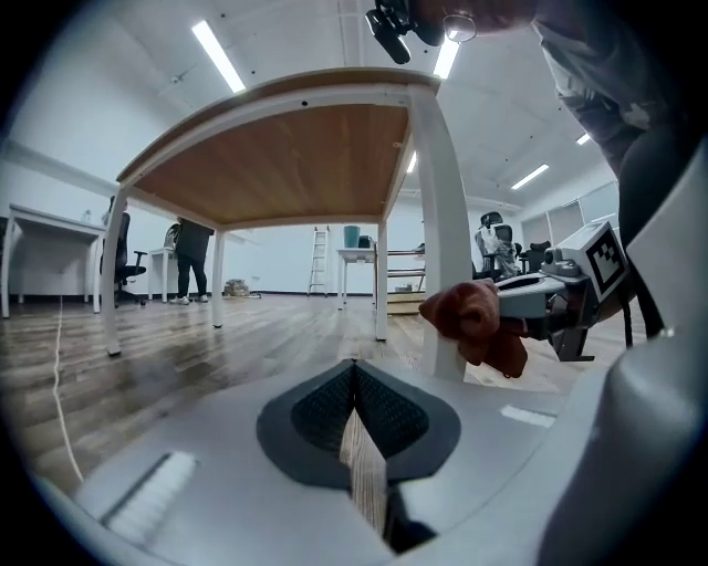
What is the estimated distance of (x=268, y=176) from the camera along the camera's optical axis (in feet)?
1.748

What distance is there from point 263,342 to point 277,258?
4.071 meters

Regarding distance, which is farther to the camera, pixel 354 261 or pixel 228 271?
pixel 228 271

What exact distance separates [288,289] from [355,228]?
3.113 metres

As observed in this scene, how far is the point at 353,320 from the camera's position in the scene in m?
1.409

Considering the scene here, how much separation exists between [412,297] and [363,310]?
59.7 cm

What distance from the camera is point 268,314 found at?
1.486 m

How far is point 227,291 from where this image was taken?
3161 millimetres

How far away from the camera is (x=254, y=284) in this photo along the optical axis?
427.9cm

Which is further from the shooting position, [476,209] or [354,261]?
[476,209]

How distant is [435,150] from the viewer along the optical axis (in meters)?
0.206

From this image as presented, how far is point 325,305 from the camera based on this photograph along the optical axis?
2353 mm

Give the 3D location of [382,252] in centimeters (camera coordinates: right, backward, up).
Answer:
(16.0, -89.5, 15.0)

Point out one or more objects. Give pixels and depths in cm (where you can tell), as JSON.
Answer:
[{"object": "cloth", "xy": [479, 324]}, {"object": "leg", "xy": [444, 231], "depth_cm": 20.7}, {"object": "ladder", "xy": [318, 261], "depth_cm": 423.5}]

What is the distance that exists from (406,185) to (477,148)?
77.16 inches

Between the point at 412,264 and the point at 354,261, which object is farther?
the point at 412,264

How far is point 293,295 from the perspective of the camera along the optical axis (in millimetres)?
4082

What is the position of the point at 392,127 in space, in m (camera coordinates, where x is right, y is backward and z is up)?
(0.102, -0.339, 0.396)
